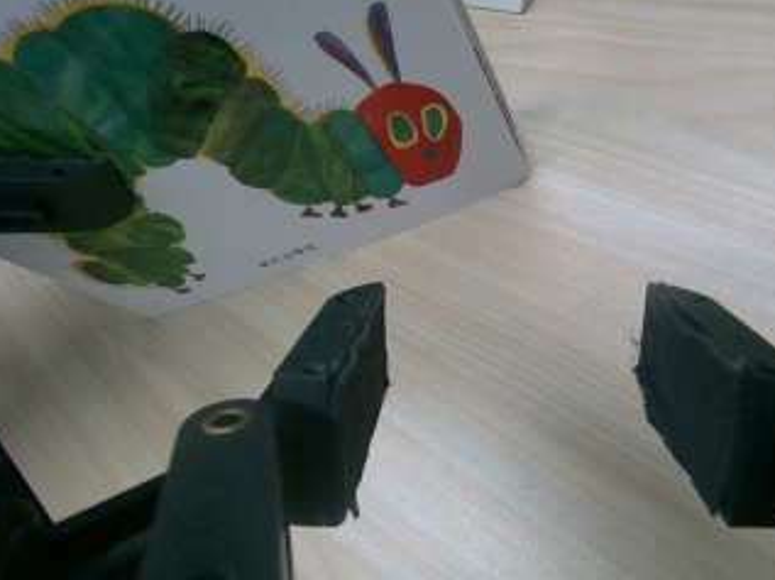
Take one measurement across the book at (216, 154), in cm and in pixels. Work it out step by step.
True span ≈ 14.6 cm
Edge pixels: (30, 154), (521, 154)
Apparent span = 521 - 30 = 491 px
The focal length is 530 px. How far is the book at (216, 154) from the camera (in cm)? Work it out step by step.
Depth = focal length × true span / apparent span = 530 × 14.6 / 491 = 15.8 cm
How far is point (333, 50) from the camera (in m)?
0.14
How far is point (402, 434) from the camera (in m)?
0.17
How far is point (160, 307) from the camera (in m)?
0.23
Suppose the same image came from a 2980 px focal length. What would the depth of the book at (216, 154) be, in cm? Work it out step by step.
Depth = focal length × true span / apparent span = 2980 × 14.6 / 491 = 88.6 cm
